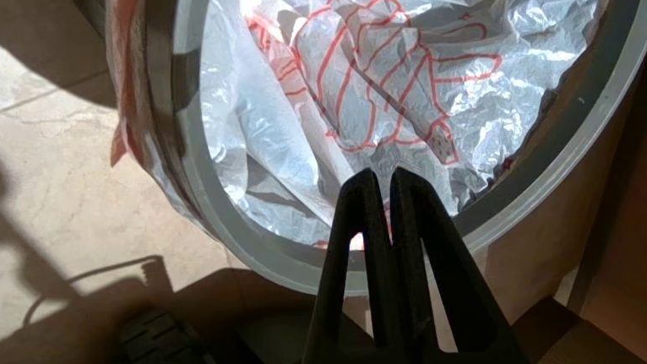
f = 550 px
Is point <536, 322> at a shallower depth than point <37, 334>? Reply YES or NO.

NO

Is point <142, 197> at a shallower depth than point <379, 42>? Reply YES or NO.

NO

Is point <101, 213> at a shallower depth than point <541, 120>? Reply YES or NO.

NO

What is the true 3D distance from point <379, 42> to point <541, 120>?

103 millimetres

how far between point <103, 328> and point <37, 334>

About 67 millimetres, straight-line.

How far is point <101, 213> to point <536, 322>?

About 1010 millimetres.

